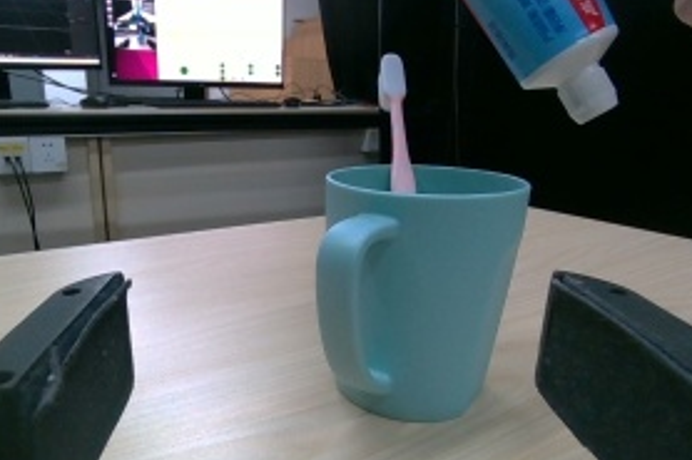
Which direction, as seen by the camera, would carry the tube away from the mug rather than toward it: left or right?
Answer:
Right.
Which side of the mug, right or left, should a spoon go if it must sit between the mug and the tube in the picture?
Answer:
Right.
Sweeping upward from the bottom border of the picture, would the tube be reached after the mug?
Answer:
Yes.
